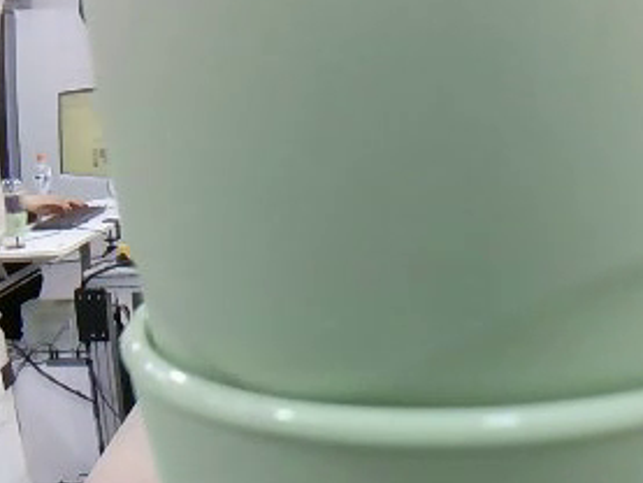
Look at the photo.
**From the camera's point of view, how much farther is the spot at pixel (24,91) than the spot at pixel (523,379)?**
The spot at pixel (24,91) is farther from the camera than the spot at pixel (523,379) by 332.0 cm.

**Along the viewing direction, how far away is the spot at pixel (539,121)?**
Seen from the camera, the spot at pixel (539,121) lies at a depth of 6.0 cm.

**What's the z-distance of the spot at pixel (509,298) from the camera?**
The scene depth at the spot at pixel (509,298) is 6.3 cm.

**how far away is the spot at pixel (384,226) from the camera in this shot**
The spot at pixel (384,226) sits 6.4 cm from the camera.

